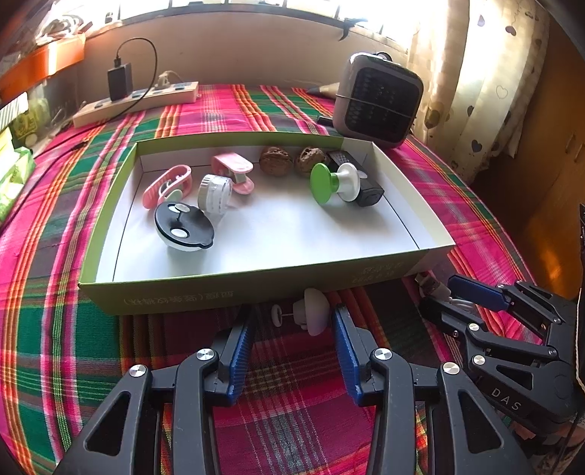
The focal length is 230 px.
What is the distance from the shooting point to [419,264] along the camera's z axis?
149mm

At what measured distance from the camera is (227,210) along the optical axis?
0.553 ft

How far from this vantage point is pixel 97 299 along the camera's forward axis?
8.2 cm

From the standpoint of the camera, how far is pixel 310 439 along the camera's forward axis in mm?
83

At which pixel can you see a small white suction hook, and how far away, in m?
[310, 313], 0.110 m

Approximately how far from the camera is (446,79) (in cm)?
33.1

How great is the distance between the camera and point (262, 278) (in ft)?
0.34

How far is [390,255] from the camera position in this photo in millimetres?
122

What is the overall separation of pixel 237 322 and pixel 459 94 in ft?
2.94

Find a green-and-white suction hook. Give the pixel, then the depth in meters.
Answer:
[333,182], 0.178 meters

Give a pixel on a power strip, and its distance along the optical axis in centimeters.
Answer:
[136, 103], 27.9 centimeters

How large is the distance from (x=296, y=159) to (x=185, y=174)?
100 mm

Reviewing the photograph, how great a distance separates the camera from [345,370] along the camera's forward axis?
0.272 feet

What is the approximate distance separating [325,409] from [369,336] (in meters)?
0.05

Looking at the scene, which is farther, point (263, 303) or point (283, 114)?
point (283, 114)

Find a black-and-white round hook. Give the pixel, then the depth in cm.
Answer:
(184, 228), 12.8 cm

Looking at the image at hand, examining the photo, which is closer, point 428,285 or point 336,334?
point 336,334

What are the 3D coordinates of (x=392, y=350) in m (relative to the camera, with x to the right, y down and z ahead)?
(0.062, 0.069, 0.122)

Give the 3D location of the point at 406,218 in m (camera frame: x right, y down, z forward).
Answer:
(0.104, -0.018, 0.196)

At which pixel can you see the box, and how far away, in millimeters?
(255, 286), 108 millimeters

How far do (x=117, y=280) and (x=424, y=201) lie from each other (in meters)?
0.23

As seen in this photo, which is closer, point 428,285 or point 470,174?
point 428,285

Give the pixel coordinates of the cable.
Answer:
[431, 286]
